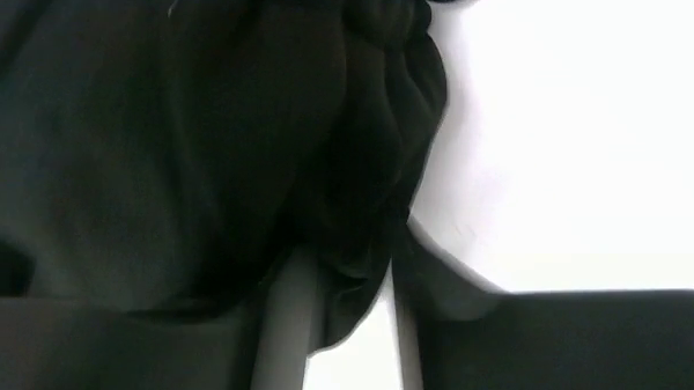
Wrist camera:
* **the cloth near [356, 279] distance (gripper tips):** 0.9 in.
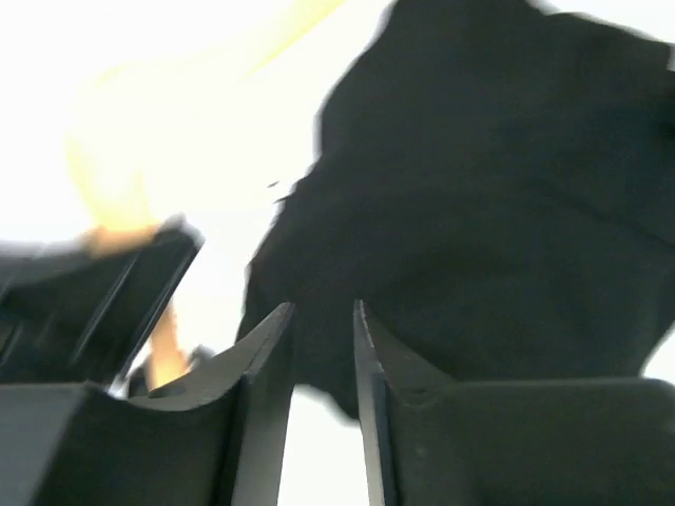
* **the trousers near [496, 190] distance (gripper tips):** 7.3 in.
